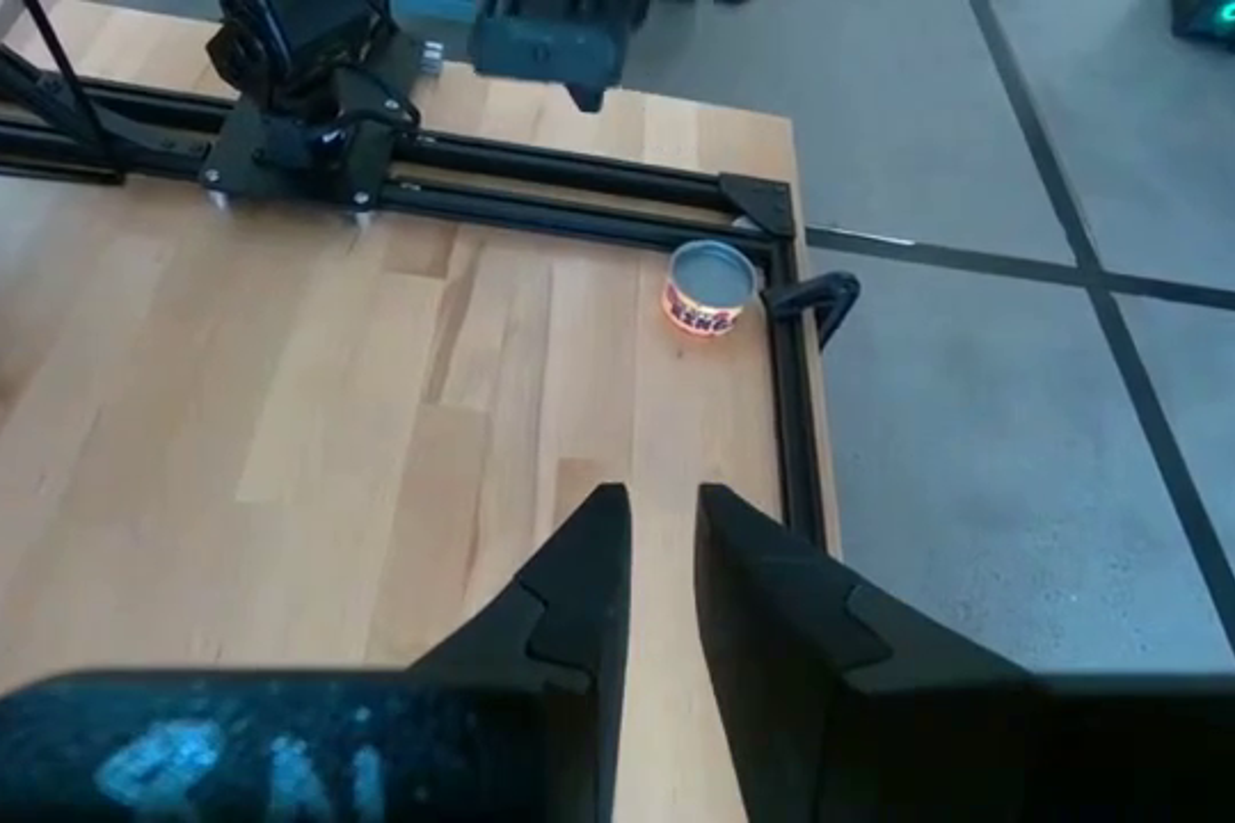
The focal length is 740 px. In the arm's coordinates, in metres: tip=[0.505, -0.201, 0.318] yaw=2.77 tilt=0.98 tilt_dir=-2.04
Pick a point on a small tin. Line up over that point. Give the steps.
Small tin: at (710, 277)
Spot straight below the gripper: (514, 808)
Offset right in the image ~ 0.116 m
Offset up in the image ~ 0.337 m
Image right, in the arm's axes = (cos(yaw), sin(yaw)) = (cos(2.77), sin(2.77)) = (-0.932, 0.363)
Image up, in the arm's axes = (-sin(yaw), cos(yaw)) = (-0.363, -0.932)
Move = offset right * image right + offset up * image up = 0.116 * (-0.932, 0.363) + 0.337 * (-0.363, -0.932) = (-0.230, -0.272) m
New position = tip + move = (0.505, -0.201) + (-0.230, -0.272) = (0.275, -0.473) m
Distance to move = sqrt((-0.230)**2 + (-0.272)**2) = 0.356 m
Lined up already (within 0.02 m)? 0.356 >= 0.02, so no
